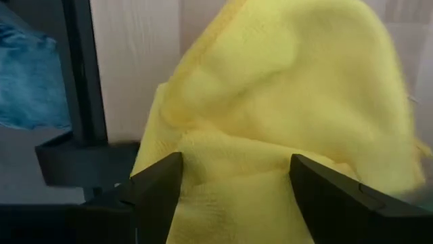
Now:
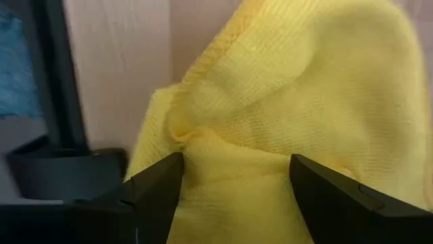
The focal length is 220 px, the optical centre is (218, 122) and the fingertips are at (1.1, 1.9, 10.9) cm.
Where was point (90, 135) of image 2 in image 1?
[109, 130]
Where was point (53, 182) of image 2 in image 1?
[76, 172]
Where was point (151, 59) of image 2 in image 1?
[163, 62]
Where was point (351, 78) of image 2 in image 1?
[335, 71]
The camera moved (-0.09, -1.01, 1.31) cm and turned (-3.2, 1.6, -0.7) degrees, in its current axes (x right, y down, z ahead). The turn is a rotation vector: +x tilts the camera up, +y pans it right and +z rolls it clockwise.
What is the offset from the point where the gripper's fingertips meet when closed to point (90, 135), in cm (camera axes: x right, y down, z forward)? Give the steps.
Match in image 1: (109, 130)
Lens distortion: small
With the camera's turn undone = (109, 130) rotated by (3.2, -1.6, 0.7) degrees = (101, 116)
Disparity in y = 116 - 135 = -19 px
Pixels from centre = 116 - 122 = -6 px
Depth = (focal length * move down - pixels from centre * move ahead) / disparity = (220 * (-1.01) - (-6) * 1.31) / (-19) = (-222.2 - (-7.86)) / (-19) = -214.34 / (-19) = 11.3 cm
Right of the camera = (x - centre x) * depth / focal length = (90 - 218) * 11.3 / 220 = -6.6 cm
Down from the camera = (y - centre y) * depth / focal length = (135 - 122) * 11.3 / 220 = 0.7 cm
Offset = (right, down, depth) - fingertips = (-6.6, 0.7, 11.3) - (1.1, 1.9, 10.9) = (-7.7, -1.2, 0.4) cm
Would the fingertips close on that exact spot? no
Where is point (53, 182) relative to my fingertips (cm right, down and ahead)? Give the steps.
Match in image 1: (76, 172)
Lens distortion: small
With the camera's turn undone = (76, 172) rotated by (3.2, -1.6, 0.7) degrees = (68, 158)
Disparity in y = 158 - 182 = -24 px
Pixels from centre = 158 - 122 = 36 px
Depth = (focal length * move down - pixels from centre * move ahead) / disparity = (220 * (-1.01) - 36 * 1.31) / (-24) = (-222.2 - 47.16) / (-24) = -269.36 / (-24) = 11.2 cm
Right of the camera = (x - centre x) * depth / focal length = (53 - 218) * 11.2 / 220 = -8.4 cm
Down from the camera = (y - centre y) * depth / focal length = (182 - 122) * 11.2 / 220 = 3.1 cm
Offset = (right, down, depth) - fingertips = (-8.4, 3.1, 11.2) - (1.1, 1.9, 10.9) = (-9.5, 1.2, 0.3) cm
Would the fingertips close on that exact spot? no
